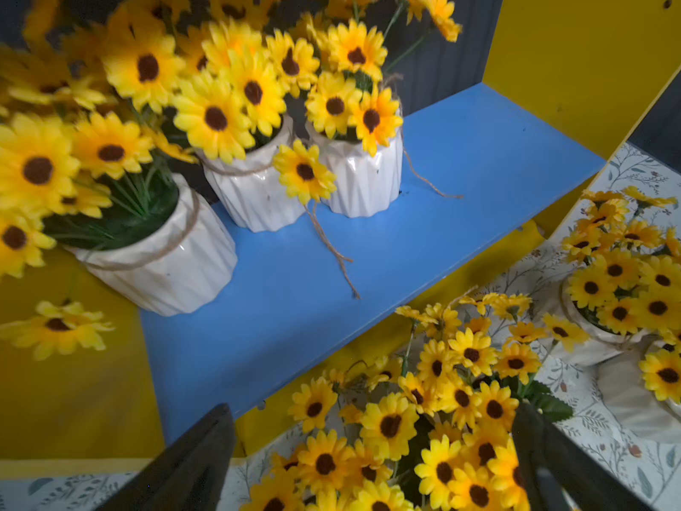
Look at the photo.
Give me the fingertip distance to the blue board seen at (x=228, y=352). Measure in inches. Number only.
6.9
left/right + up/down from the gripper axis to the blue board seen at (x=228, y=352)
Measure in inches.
left by 4.5; down by 3.1
